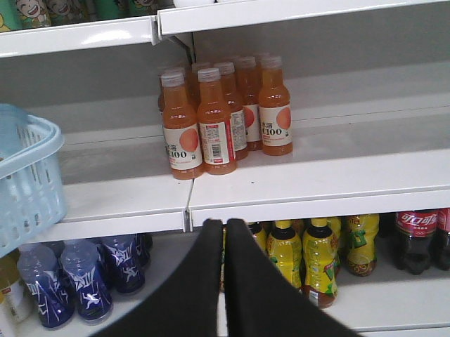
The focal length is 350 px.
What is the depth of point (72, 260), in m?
0.696
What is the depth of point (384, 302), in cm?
71.4
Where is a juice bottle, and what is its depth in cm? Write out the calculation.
Pixel: (274, 94)
Opposite edges: (271, 56), (278, 155)
Apparent span = √((278 - 271)² + (155 - 56)²) = 99 px
Real span ≈ 19.8 cm
Depth = focal length · real span / apparent span = 350 · 19.8 / 99 = 70.0 cm
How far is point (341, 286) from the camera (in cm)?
76.5
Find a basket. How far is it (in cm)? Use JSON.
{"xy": [31, 196], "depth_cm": 52.0}
